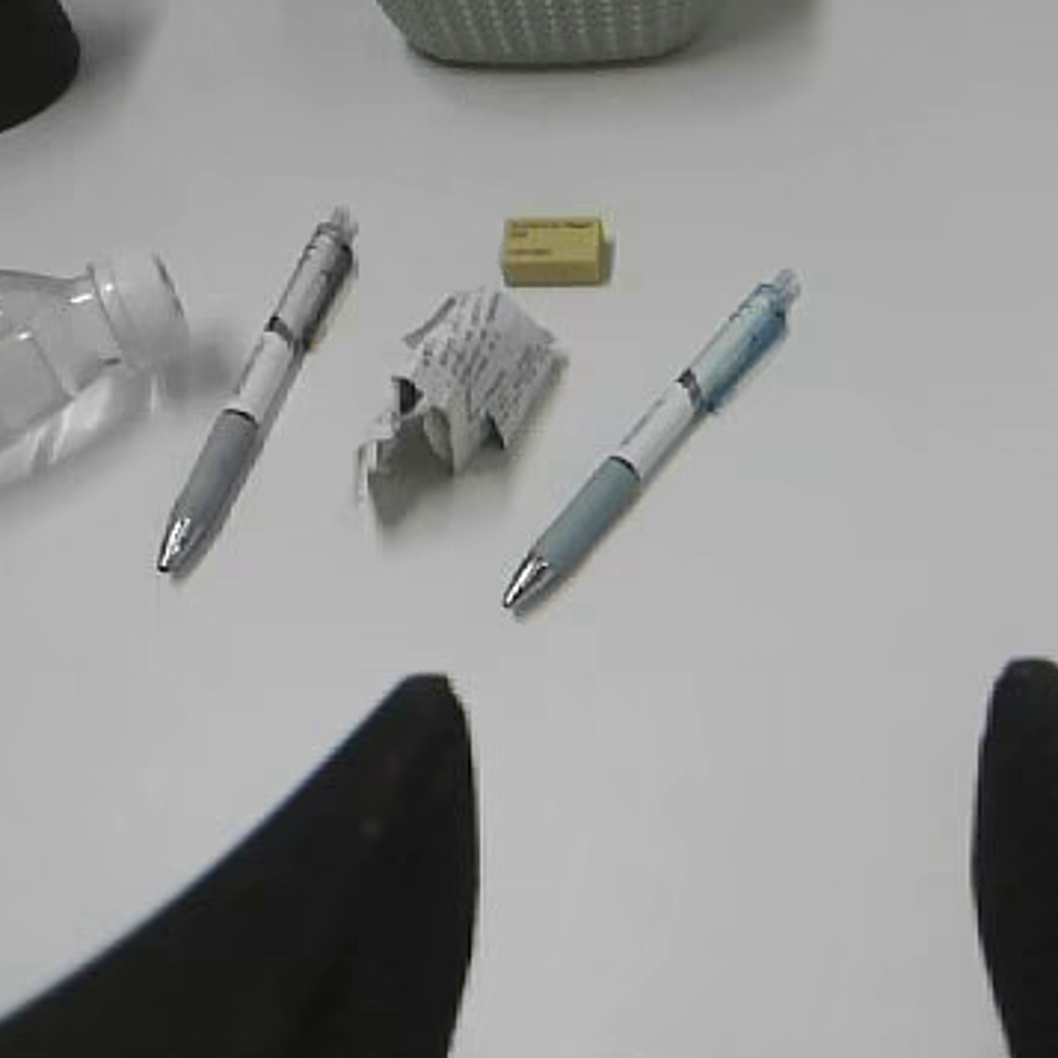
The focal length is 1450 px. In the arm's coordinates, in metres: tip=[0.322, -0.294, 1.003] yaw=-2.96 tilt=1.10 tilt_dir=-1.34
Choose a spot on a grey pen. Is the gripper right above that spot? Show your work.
Grey pen: at (241, 428)
Where the gripper would land: below the picture
Offset right in the picture ≈ -0.156 m
Offset up in the picture ≈ 0.224 m
Picture right, in the arm's axes = (cos(yaw), sin(yaw)) = (cos(-2.96), sin(-2.96)) = (-0.984, -0.181)
Picture up, in the arm's axes = (-sin(yaw), cos(yaw)) = (0.181, -0.984)
Move = offset right × picture right + offset up × picture up = -0.156 × (-0.984, -0.181) + 0.224 × (0.181, -0.984) = (0.194, -0.192) m
New position = tip + move = (0.322, -0.294) + (0.194, -0.192) = (0.516, -0.486) m
Length of the move = √(0.194² + (-0.192)²) = 0.273 m
Lined up (within 0.02 m)? 0.273 ≥ 0.02, so no
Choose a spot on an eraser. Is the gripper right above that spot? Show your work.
Eraser: at (543, 250)
Where the gripper would land: below the picture
Offset right in the picture ≈ -0.071 m
Offset up in the picture ≈ 0.292 m
Picture right, in the arm's axes = (cos(yaw), sin(yaw)) = (cos(-2.96), sin(-2.96)) = (-0.984, -0.181)
Picture up, in the arm's axes = (-sin(yaw), cos(yaw)) = (0.181, -0.984)
Move = offset right × picture right + offset up × picture up = -0.071 × (-0.984, -0.181) + 0.292 × (0.181, -0.984) = (0.123, -0.274) m
New position = tip + move = (0.322, -0.294) + (0.123, -0.274) = (0.445, -0.568) m
Length of the move = √(0.123² + (-0.274)²) = 0.300 m
Lined up (within 0.02 m)? 0.300 ≥ 0.02, so no
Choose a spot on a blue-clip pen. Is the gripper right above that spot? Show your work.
Blue-clip pen: at (748, 336)
Where the gripper would land: below the picture
Offset right in the picture ≈ -0.007 m
Offset up in the picture ≈ 0.252 m
Picture right, in the arm's axes = (cos(yaw), sin(yaw)) = (cos(-2.96), sin(-2.96)) = (-0.984, -0.181)
Picture up, in the arm's axes = (-sin(yaw), cos(yaw)) = (0.181, -0.984)
Move = offset right × picture right + offset up × picture up = -0.007 × (-0.984, -0.181) + 0.252 × (0.181, -0.984) = (0.052, -0.247) m
New position = tip + move = (0.322, -0.294) + (0.052, -0.247) = (0.374, -0.541) m
Length of the move = √(0.052² + (-0.247)²) = 0.252 m
Lined up (within 0.02 m)? 0.252 ≥ 0.02, so no
